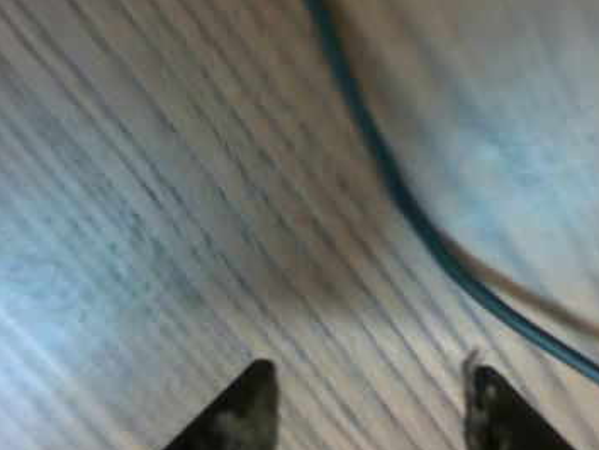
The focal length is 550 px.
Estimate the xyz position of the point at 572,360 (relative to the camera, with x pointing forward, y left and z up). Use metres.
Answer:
(0.142, -0.074, -0.037)

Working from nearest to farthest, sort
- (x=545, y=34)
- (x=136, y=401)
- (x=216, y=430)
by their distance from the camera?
(x=216, y=430), (x=545, y=34), (x=136, y=401)

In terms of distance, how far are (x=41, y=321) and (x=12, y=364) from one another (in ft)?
0.05

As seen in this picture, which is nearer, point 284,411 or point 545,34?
point 545,34

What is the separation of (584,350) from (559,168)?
0.05m

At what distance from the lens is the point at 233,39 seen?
0.12 meters

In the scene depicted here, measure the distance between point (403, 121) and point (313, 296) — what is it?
50mm

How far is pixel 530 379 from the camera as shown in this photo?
0.15 m

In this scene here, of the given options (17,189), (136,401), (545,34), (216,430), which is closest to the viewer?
(216,430)

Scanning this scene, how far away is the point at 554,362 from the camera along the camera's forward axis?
0.15m

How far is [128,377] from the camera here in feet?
0.51

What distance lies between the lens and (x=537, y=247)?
0.439 feet

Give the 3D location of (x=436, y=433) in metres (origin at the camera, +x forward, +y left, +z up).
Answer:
(0.156, -0.039, -0.060)

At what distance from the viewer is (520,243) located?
0.13 m

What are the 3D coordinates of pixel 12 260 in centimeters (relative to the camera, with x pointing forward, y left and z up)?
(14.4, 6.8, -0.8)

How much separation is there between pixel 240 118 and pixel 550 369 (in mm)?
107

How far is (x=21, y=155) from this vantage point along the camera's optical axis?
5.27 inches

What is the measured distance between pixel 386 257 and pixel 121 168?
0.07 m

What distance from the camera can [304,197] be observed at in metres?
0.13

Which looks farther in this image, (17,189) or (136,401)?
(136,401)

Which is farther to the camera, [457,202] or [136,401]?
[136,401]

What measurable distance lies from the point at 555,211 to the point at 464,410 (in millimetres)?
62

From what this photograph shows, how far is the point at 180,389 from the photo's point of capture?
0.508 feet
